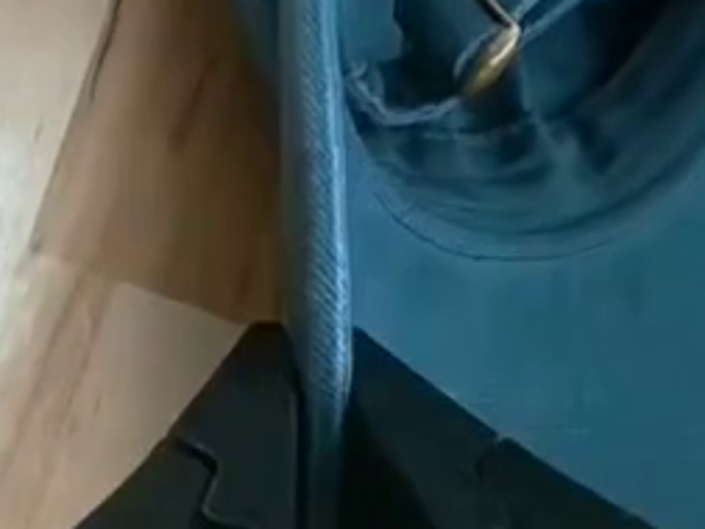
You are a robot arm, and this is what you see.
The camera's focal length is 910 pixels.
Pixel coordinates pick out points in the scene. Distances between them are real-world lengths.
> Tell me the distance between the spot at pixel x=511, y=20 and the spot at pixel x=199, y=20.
I'd say 60 mm.
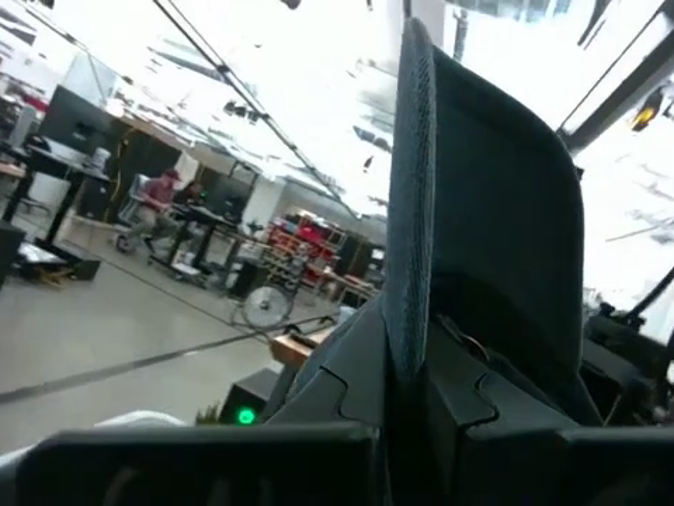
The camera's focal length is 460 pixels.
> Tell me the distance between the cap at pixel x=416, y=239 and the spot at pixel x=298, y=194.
I'd say 5523 mm.
